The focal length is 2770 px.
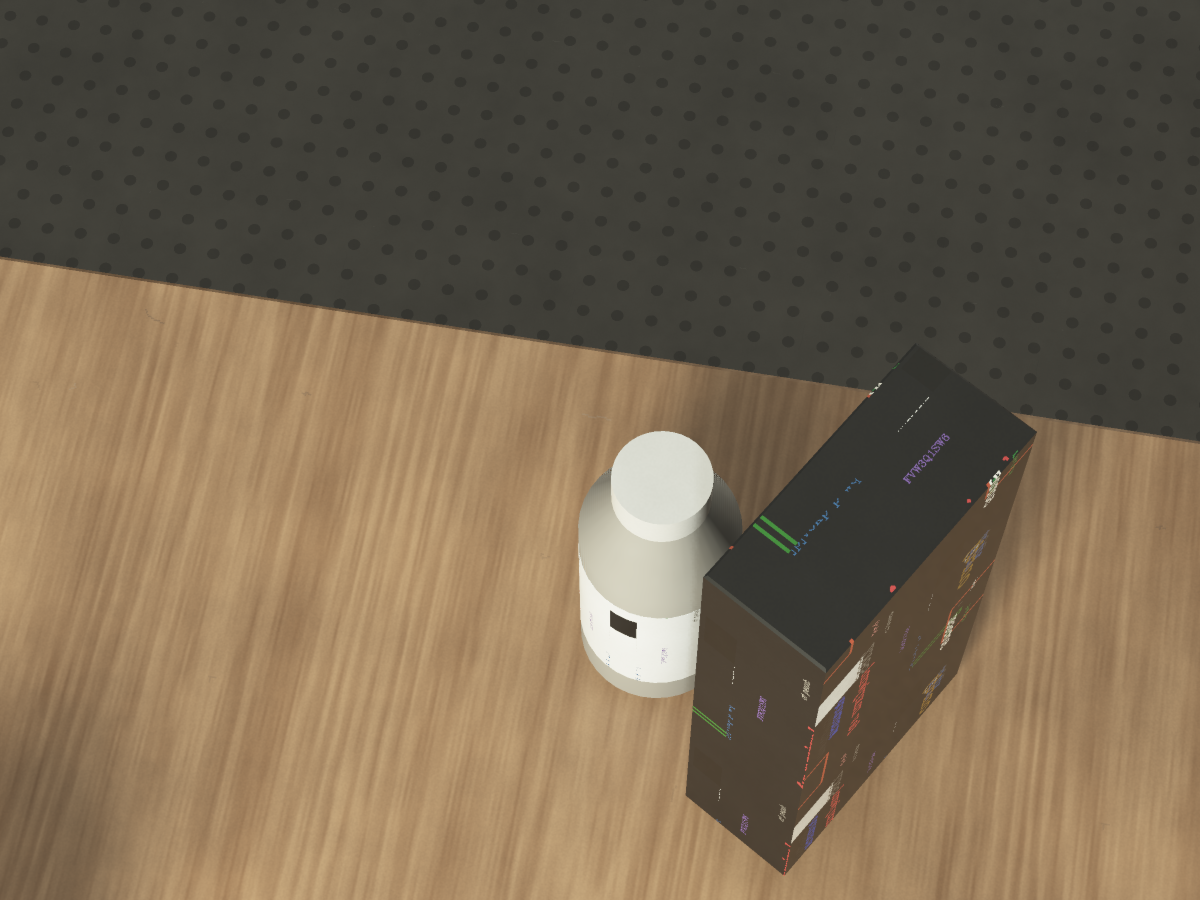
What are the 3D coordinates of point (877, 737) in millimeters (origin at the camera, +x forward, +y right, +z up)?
(859, 86, -89)

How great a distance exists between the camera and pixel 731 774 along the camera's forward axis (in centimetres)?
84.2

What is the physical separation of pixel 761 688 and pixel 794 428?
0.677ft

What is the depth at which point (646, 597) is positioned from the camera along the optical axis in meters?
0.83

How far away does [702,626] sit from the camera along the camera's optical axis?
0.76 m

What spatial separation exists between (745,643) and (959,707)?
189 millimetres

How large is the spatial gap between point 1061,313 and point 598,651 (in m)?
1.10

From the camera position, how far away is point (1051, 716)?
90.9 cm

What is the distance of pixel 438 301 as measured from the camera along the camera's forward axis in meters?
1.94

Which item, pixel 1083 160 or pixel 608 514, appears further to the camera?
pixel 1083 160

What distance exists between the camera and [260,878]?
88.7 centimetres

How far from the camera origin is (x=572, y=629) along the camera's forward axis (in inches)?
36.29

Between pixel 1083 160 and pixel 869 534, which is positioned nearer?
pixel 869 534

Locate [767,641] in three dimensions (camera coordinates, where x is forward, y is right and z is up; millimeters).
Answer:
(728, 44, -50)

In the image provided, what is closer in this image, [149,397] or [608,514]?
[608,514]

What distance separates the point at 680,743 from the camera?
0.91 meters

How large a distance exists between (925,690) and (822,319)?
3.501 feet
